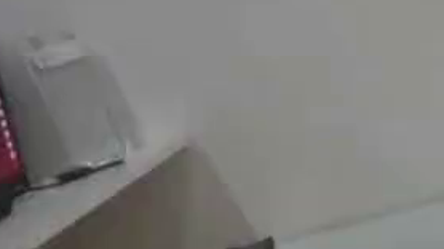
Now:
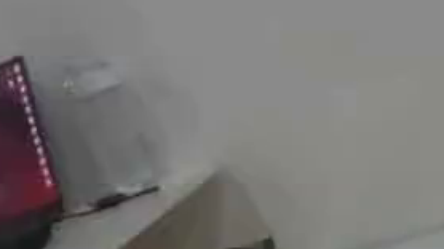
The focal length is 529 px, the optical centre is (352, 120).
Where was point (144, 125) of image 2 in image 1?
[111, 99]
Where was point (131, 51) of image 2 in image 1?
[98, 23]
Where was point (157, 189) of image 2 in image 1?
[121, 162]
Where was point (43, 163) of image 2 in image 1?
[7, 137]
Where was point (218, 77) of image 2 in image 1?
[186, 51]
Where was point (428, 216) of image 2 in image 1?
[396, 193]
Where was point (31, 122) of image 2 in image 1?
out of view
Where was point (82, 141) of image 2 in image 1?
[47, 114]
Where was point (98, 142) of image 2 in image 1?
[63, 115]
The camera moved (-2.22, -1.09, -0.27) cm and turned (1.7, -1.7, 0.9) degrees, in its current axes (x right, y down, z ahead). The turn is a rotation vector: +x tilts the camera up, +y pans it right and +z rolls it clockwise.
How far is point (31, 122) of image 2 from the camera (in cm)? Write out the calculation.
In image 1: out of view, so can't triangulate
Depth ≈ 82.5 cm
